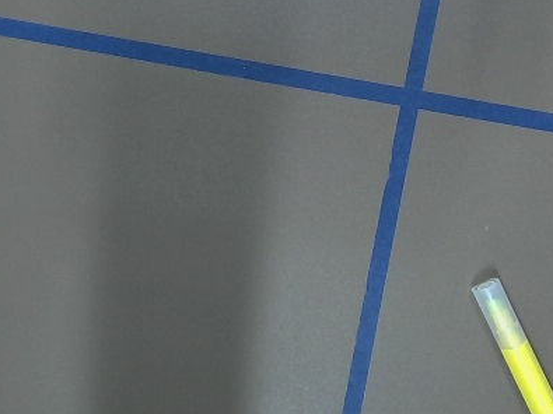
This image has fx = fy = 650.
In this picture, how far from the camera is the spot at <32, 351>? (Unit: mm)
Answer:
374 mm.
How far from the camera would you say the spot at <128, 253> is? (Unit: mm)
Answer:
365 mm.
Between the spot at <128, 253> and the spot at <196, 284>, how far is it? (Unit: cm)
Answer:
4.2 cm.
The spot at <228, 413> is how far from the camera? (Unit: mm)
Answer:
369 mm.
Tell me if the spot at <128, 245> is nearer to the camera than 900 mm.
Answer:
Yes.
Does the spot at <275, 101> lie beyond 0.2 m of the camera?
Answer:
Yes.
